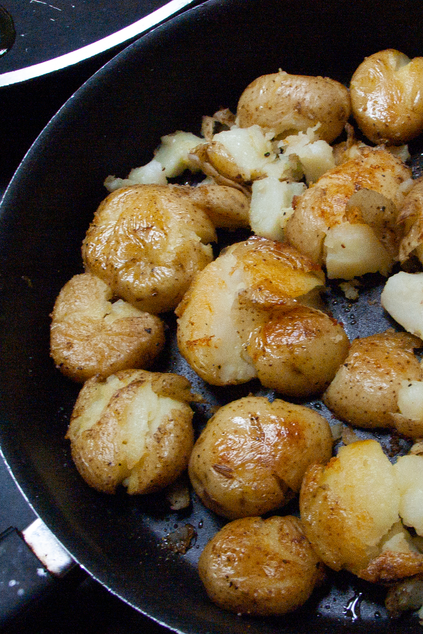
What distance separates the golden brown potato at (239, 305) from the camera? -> 0.311 m.
